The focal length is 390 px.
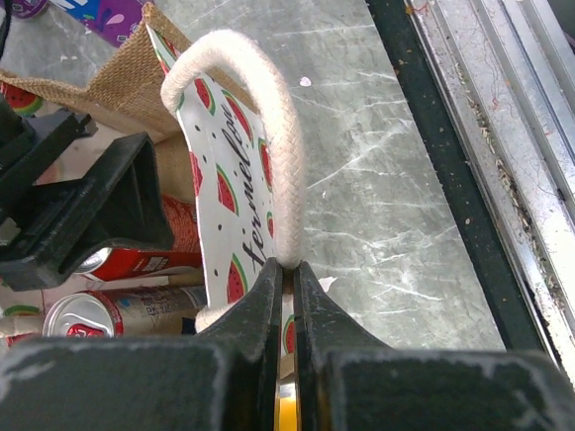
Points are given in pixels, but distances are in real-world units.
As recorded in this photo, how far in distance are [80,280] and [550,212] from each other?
336mm

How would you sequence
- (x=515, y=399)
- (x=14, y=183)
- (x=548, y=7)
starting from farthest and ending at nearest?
1. (x=548, y=7)
2. (x=14, y=183)
3. (x=515, y=399)

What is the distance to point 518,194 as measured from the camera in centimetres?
28.5

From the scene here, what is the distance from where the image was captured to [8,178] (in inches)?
5.88

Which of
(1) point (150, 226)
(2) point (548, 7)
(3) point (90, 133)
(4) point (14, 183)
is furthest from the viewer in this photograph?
(2) point (548, 7)

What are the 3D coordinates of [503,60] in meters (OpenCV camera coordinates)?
(0.167, -0.120, 0.297)

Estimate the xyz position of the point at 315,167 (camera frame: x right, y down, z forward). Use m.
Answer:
(0.024, -0.041, 0.332)

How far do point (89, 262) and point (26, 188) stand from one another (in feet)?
0.274

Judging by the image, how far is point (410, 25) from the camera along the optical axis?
0.333 m

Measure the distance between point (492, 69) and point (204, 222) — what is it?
257 mm

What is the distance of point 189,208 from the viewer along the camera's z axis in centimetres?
30.0

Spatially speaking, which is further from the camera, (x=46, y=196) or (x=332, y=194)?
(x=332, y=194)

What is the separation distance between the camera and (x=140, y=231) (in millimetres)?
219

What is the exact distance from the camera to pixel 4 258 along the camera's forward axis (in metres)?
0.136

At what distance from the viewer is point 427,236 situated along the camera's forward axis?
298 mm

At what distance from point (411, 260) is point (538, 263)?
89mm

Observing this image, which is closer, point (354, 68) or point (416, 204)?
point (416, 204)

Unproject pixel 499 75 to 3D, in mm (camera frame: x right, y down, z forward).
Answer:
(164, -109, 296)

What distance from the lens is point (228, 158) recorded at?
230 mm

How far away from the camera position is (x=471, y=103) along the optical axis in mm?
301

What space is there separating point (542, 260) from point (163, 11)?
41.5 centimetres

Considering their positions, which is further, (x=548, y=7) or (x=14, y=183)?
(x=548, y=7)

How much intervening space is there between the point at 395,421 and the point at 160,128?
0.294 metres
